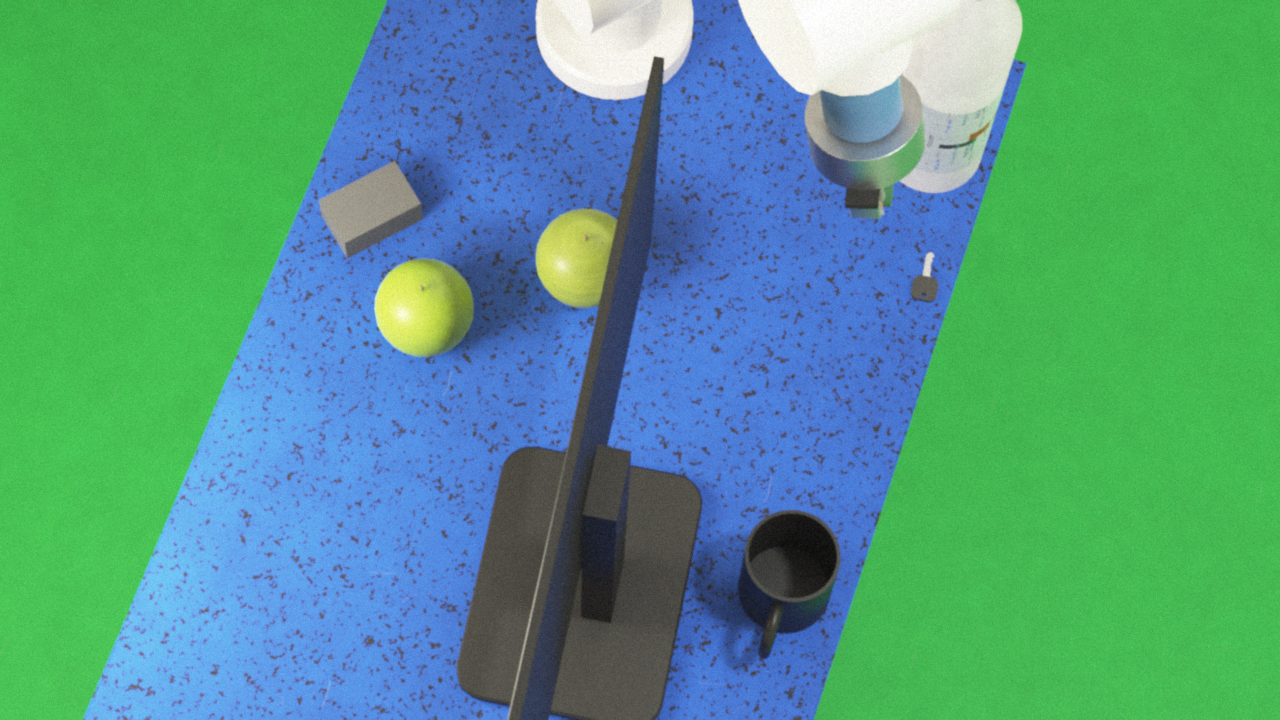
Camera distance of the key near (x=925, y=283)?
Approx. 2.41 m

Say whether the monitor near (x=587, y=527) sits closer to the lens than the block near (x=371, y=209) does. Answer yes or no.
Yes

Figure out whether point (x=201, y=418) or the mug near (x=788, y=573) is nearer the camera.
The mug near (x=788, y=573)

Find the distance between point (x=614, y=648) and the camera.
Approx. 2.28 m

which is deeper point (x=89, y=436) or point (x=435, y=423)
Point (x=89, y=436)

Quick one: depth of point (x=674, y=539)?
Approx. 2.31 m

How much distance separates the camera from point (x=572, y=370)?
Approx. 2.38 m

